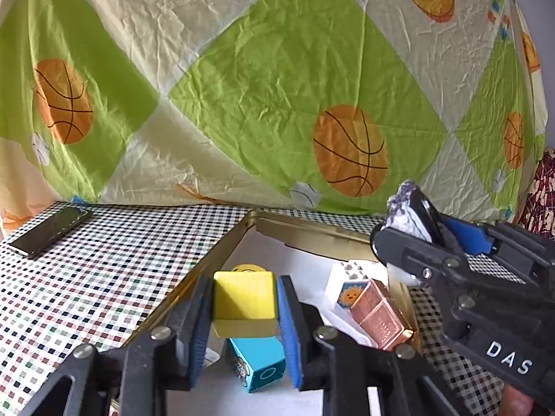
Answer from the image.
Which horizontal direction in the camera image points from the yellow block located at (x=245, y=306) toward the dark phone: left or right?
left
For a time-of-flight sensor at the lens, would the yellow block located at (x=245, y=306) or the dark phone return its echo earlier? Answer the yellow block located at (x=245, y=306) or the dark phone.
the yellow block
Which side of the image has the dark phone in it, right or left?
left
